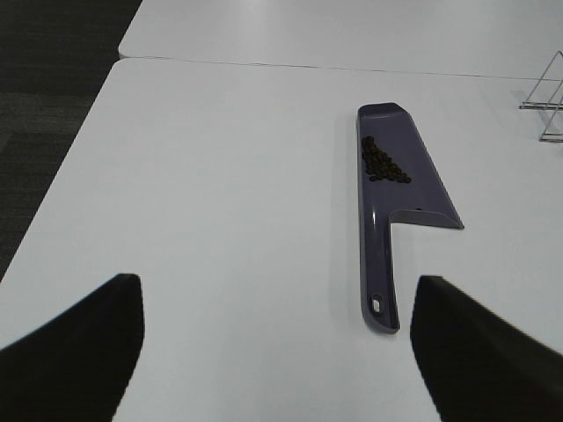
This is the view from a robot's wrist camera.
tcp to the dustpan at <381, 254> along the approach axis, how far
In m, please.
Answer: 0.275m or so.
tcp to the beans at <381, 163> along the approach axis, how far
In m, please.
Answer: 0.390m or so.
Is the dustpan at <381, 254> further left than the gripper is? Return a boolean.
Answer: False
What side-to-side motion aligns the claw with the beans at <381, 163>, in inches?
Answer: Looks like 5.0in to the right.
